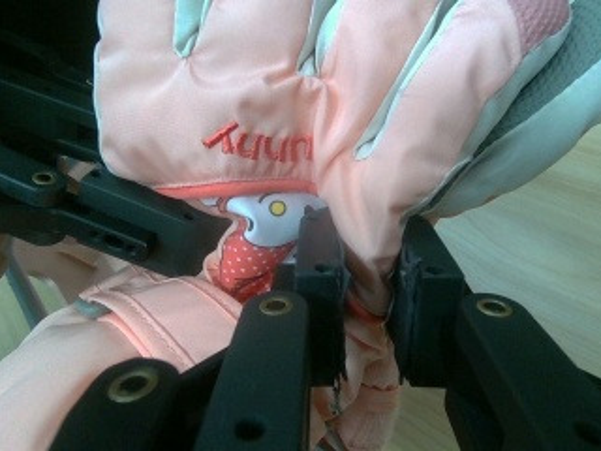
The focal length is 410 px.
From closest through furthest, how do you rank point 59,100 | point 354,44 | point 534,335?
point 534,335, point 354,44, point 59,100

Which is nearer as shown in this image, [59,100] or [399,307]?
[399,307]

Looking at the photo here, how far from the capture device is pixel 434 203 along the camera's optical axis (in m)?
0.09

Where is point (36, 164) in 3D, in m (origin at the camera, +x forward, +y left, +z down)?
(0.106, 0.066, -0.015)

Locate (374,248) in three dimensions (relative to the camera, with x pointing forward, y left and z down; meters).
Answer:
(0.088, -0.016, 0.005)

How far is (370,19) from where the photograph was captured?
0.08 metres

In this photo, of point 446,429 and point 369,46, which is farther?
point 446,429

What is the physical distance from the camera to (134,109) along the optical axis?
0.09 m

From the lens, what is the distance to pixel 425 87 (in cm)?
7.7

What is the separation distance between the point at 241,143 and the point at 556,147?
67 mm

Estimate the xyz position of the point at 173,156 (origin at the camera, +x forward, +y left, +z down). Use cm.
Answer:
(9.1, 2.8, -1.5)

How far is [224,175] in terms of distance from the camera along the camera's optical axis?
92 mm

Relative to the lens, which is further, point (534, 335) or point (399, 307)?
point (399, 307)

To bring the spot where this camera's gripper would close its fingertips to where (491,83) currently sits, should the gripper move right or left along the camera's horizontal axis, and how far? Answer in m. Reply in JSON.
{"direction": "right", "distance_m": 0.021}

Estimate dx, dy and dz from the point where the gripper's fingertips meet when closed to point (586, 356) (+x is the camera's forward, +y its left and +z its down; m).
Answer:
(0.092, -0.135, 0.062)

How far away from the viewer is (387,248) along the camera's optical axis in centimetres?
8.7

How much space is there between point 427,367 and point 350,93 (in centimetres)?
5.6

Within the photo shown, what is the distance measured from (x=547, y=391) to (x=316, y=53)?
0.07m

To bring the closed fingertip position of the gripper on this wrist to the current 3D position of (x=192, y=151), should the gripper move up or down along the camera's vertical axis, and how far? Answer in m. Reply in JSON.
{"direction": "up", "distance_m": 0.023}

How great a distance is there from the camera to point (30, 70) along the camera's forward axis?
143 millimetres

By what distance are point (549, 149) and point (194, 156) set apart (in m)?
0.08

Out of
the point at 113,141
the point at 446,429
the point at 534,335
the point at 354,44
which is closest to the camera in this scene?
the point at 534,335

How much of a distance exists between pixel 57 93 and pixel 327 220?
0.10m

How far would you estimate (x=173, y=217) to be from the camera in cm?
9.2

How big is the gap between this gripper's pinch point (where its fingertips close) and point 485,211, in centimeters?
19.1

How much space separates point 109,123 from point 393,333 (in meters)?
0.09

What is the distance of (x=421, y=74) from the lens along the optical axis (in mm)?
77
